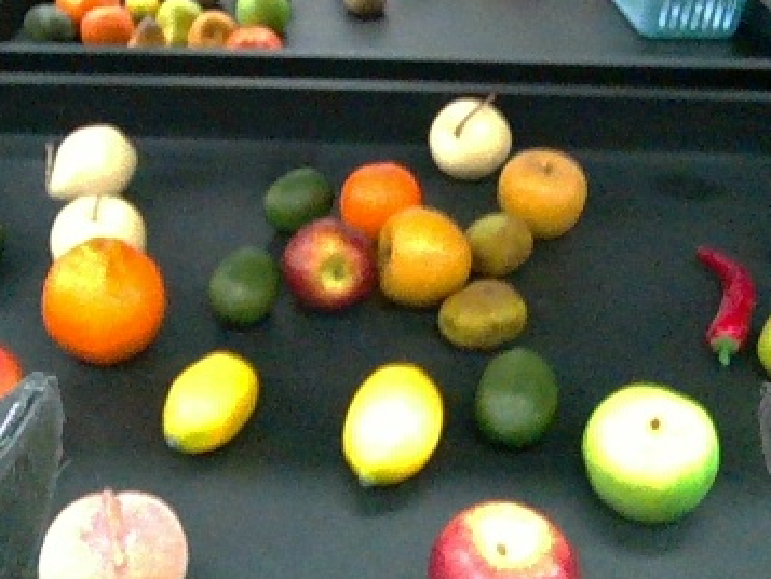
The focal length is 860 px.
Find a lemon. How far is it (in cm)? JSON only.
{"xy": [396, 424], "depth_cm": 57.1}
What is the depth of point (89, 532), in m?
0.471
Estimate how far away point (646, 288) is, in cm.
78.7
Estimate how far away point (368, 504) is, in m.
0.573
